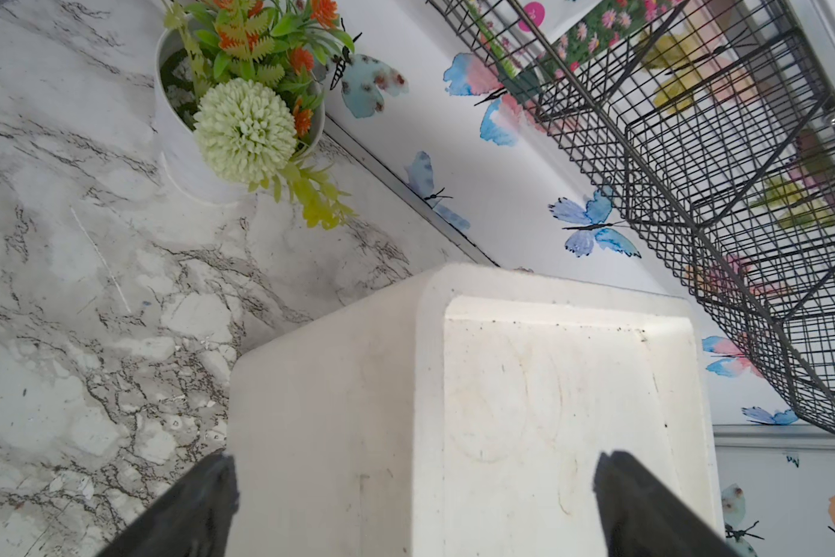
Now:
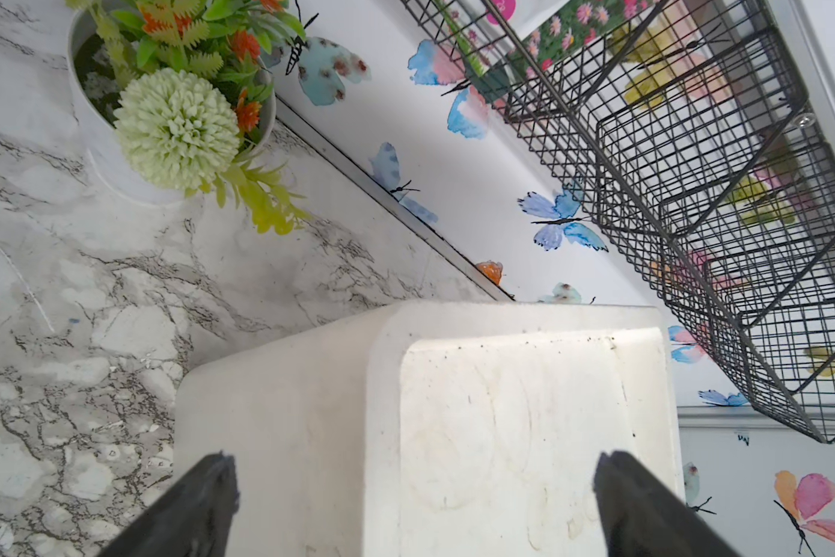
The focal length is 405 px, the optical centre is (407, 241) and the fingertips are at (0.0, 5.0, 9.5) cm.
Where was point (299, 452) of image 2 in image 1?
[353, 397]
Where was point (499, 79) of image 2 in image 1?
[529, 81]
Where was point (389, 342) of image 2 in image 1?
[434, 294]
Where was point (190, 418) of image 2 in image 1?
[243, 394]
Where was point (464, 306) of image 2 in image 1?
[500, 273]
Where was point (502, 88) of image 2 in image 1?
[533, 88]
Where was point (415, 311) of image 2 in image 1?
[456, 270]
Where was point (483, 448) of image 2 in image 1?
[516, 413]
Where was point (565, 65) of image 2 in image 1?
[591, 67]
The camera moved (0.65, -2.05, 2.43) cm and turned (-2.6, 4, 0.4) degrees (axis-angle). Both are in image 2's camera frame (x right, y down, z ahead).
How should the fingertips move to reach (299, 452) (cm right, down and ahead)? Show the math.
In image 1: (353, 397)
Lens distortion: small
Without the rotation = (353, 397) rotated by (2.6, -4, -0.4) degrees = (326, 378)
Disparity in y = 378 − 452 = -74 px
Pixels from centre = 378 − 241 = 137 px
Depth = (focal length × move down − pixels from centre × move ahead) / disparity = (405 × (-2.05) − 137 × 2.43) / (-74) = (-830.25 − 332.91) / (-74) = -1163.16 / (-74) = 15.7 cm
Right of the camera ≈ -4.2 cm
Down from the camera ≈ 7.7 cm
From the fingertips = (right, down, depth) − fingertips = (-4.2, 7.7, 15.7) − (0.0, 5.0, 9.5) = (-4.2, 2.7, 6.2) cm
Would closing now pinch that exact spot? no
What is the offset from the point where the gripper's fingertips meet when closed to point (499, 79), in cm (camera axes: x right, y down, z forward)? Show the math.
In image 1: (529, 81)
Lens distortion: small
Without the rotation = (529, 81) rotated by (2.6, -4, -0.4) degrees = (500, 62)
Disparity in y = 62 − 79 = -17 px
Pixels from centre = 62 − 241 = -179 px
Depth = (focal length × move down − pixels from centre × move ahead) / disparity = (405 × (-2.05) − (-179) × 2.43) / (-17) = (-830.25 − (-434.97)) / (-17) = -395.28 / (-17) = 23.3 cm
Right of the camera ≈ 5.2 cm
Down from the camera ≈ -8.7 cm
From the fingertips = (right, down, depth) − fingertips = (5.2, -8.7, 23.3) − (0.0, 5.0, 9.5) = (5.2, -13.7, 13.8) cm
Would closing now pinch that exact spot? no
